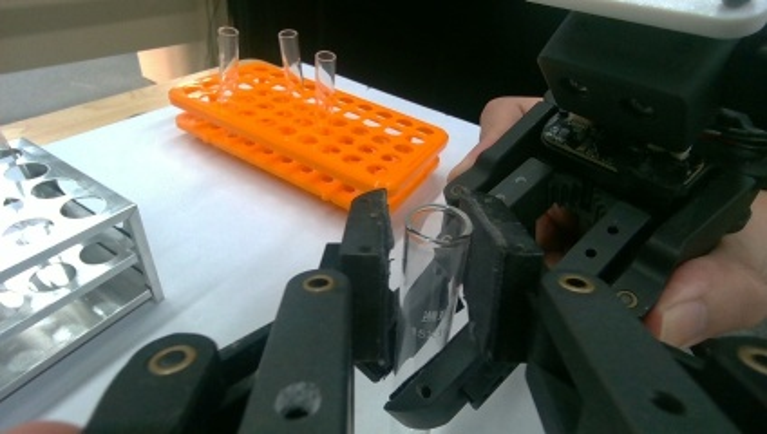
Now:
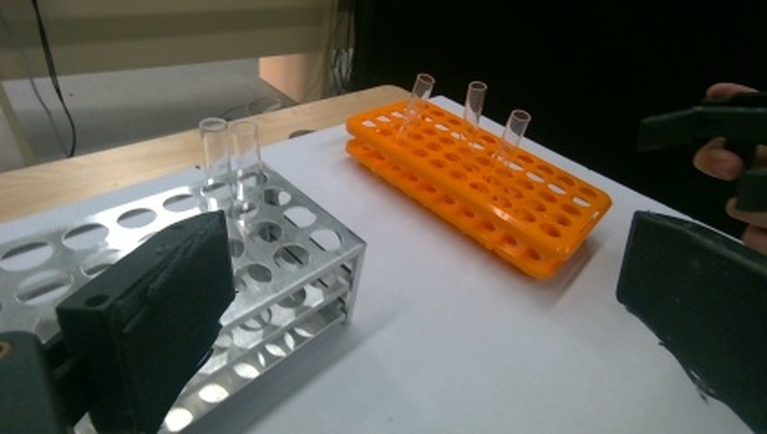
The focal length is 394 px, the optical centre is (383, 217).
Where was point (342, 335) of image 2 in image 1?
[153, 312]
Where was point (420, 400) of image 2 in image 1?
hidden
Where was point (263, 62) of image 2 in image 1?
[143, 60]
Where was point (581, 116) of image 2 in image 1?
[464, 74]
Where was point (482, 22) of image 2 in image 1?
out of view
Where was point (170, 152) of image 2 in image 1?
out of view
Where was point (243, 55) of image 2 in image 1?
[111, 51]
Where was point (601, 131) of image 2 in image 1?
[483, 85]
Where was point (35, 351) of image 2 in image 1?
on the gripper
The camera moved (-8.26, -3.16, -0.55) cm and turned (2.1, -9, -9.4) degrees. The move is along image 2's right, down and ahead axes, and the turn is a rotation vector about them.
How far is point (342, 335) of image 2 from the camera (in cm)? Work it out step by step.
Match in image 1: (153, 312)
Lens distortion: small
With the camera's turn undone = (153, 312) rotated by (-2.1, 9, 9.4) degrees = (216, 288)
Parallax in x = 216 - 342 = -126 px
Pixels from centre = 216 - 383 = -167 px
Depth = (focal length * move right - pixels from centre * move ahead) / parallax = (394 * (-8.26) - (-167) * (-0.55)) / (-126) = (-3254.44 - 91.85) / (-126) = -3346.29 / (-126) = 26.6 cm
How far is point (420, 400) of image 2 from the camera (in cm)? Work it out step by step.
Match in image 1: hidden, so can't triangulate
Depth by eye ≈ 23.3 cm
